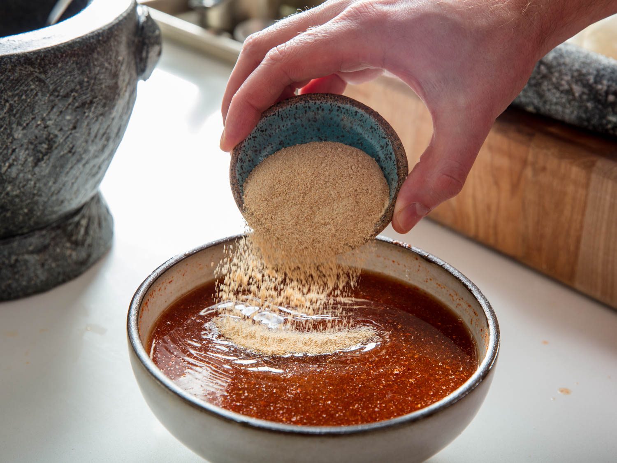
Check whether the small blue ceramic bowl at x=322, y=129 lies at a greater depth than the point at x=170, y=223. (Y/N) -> N
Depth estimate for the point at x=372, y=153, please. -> 498 mm
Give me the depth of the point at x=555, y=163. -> 566 mm
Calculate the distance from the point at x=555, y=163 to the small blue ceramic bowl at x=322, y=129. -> 142 mm
